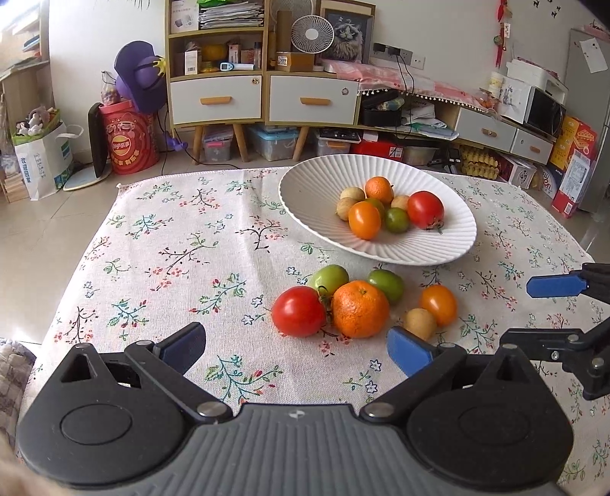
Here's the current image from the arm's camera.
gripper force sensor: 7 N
### The white ribbed plate at <313, 190> — depth, in cm? Round it. Don't use digits.
Thirty centimetres.

### What's the distance to the red tomato at <425, 208> from the camera position, in cm? Round it. Don't use digits.
Twenty-five centimetres.

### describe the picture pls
A black gripper with blue pads is in front of a cloth-covered table with a white plate and small red, orange, green and tan produce, with a cluttered room behind.

### Depth reading at the orange tomato at <365, 219>, in cm? Round it. Don't use digits.
Twenty-five centimetres.

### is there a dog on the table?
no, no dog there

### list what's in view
gripper, tomatoes, plate, patterned cloth, fan, drawers, microwave

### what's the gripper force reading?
The gripper force reads 7 N.

### Which of the floral cloth at <183, 244> and the longan at <419, 324> is at the front, depth-wise?
The longan.

